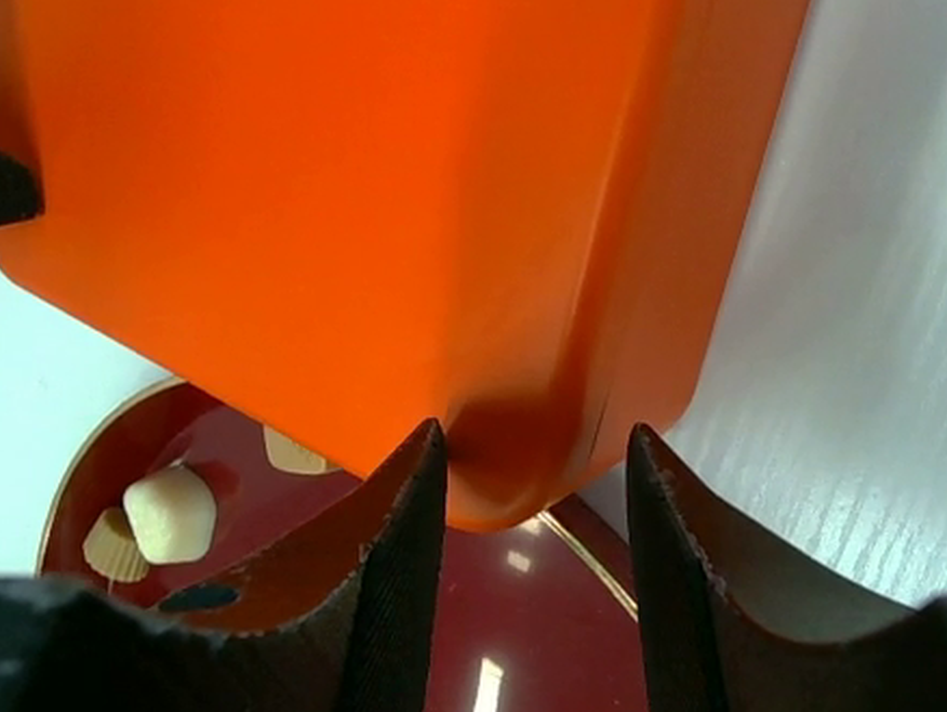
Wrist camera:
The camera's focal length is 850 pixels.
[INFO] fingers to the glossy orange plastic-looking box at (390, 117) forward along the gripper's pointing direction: 4.0 cm
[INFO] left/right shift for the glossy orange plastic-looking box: 2.5 cm to the left
